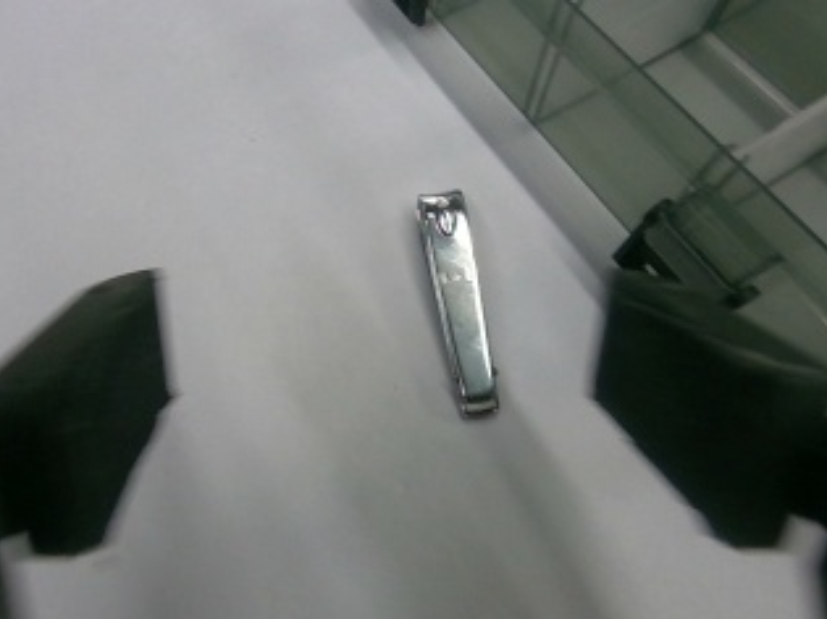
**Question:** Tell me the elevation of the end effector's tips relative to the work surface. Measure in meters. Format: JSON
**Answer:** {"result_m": 0.029}

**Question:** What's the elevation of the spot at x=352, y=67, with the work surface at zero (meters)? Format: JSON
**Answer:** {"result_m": 0.000}

